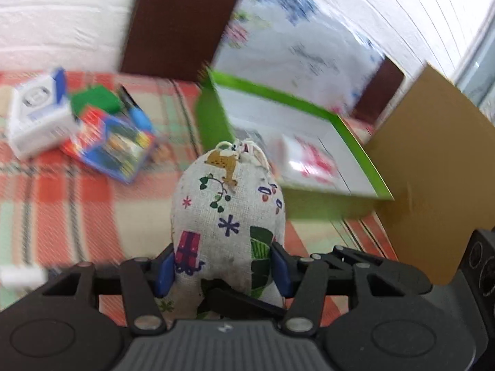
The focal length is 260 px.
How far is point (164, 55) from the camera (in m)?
0.400
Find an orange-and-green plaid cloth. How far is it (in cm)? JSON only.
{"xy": [41, 201], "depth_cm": 19.5}
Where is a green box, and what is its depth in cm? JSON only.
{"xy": [302, 204], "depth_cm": 27.8}
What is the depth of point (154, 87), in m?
0.398
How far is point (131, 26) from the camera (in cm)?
33.9
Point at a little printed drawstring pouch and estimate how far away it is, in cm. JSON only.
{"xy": [228, 215], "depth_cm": 13.4}
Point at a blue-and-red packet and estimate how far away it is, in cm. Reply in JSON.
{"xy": [113, 146], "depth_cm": 24.1}
